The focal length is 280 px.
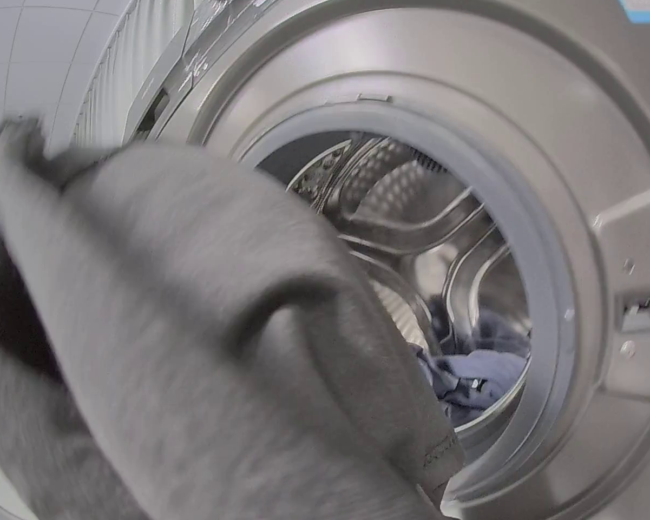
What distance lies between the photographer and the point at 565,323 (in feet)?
0.336

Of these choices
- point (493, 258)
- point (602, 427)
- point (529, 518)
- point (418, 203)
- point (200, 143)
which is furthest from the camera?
point (418, 203)

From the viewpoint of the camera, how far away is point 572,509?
0.296 ft

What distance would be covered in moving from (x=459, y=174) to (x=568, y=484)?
20.2 centimetres

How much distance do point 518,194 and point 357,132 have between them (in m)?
0.100

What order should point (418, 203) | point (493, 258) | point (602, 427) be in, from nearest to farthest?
point (602, 427), point (493, 258), point (418, 203)

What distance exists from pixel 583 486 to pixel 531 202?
0.178m

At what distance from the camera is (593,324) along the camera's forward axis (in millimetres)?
97

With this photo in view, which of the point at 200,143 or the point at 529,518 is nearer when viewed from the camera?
the point at 529,518

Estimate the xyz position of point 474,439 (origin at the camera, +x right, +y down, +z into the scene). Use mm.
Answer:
(125, 149, 183)

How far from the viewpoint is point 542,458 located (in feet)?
0.364

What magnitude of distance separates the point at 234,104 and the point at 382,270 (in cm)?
33.6

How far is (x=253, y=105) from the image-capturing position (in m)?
0.223

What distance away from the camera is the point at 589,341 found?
0.324 ft

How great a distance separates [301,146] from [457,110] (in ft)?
0.373

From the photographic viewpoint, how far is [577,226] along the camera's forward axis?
0.102 meters

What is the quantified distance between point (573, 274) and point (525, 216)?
0.124ft

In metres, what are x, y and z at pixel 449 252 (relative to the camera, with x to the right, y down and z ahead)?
(0.185, -0.015, 0.400)

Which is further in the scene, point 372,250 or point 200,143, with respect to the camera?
point 372,250

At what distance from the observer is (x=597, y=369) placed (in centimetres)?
9.5

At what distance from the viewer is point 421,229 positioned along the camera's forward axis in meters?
0.423

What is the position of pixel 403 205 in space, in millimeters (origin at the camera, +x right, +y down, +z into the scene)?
(125, -92, 449)

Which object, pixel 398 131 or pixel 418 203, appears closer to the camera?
pixel 398 131
